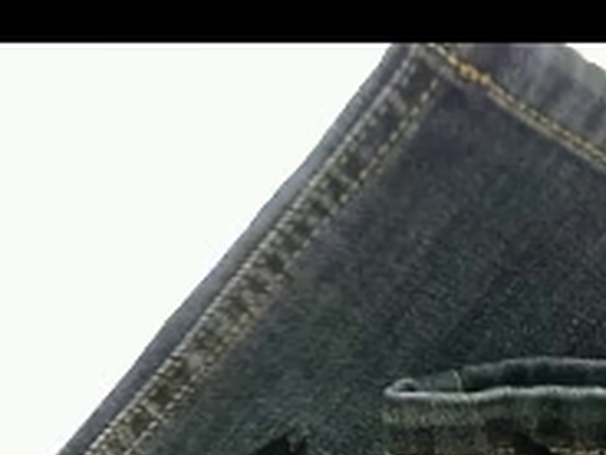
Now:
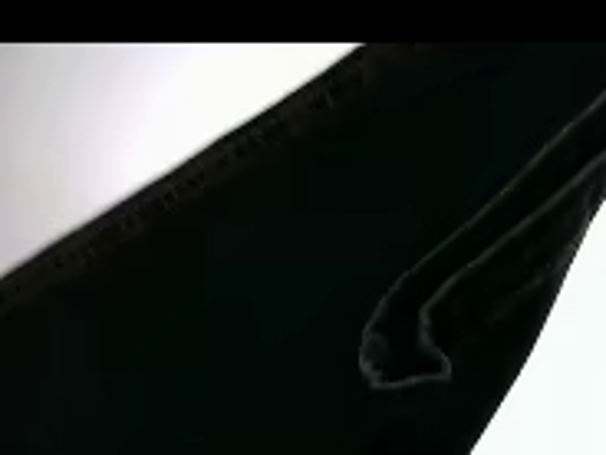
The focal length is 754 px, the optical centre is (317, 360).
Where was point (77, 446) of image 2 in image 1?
out of view
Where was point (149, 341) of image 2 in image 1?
out of view
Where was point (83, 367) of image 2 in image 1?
out of view
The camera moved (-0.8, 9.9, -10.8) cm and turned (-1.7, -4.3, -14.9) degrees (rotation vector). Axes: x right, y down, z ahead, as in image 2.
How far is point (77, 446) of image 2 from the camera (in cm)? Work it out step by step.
In image 1: out of view, so can't triangulate
Depth by eye ≈ 32.1 cm
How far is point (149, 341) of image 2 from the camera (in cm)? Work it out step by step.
In image 1: out of view, so can't triangulate
Depth by eye ≈ 31.1 cm
